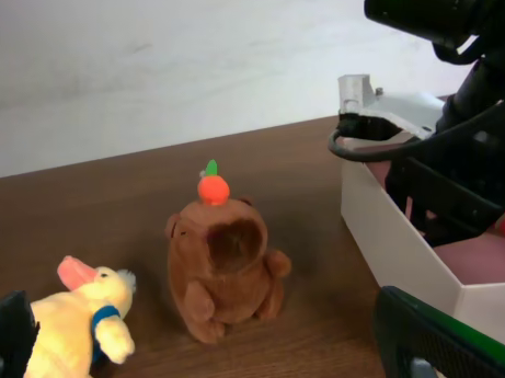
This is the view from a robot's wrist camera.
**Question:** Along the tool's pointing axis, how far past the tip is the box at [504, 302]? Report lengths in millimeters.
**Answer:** About 61 mm.

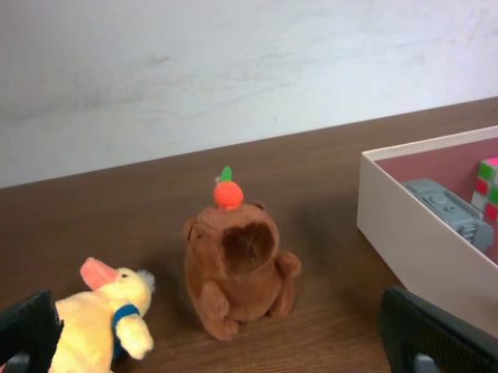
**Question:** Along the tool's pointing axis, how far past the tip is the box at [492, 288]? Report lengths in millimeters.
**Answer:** About 78 mm.

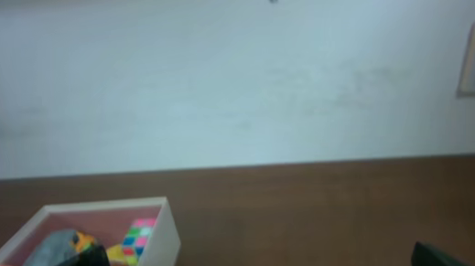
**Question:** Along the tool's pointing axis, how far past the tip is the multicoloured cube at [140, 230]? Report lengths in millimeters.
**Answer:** About 266 mm.

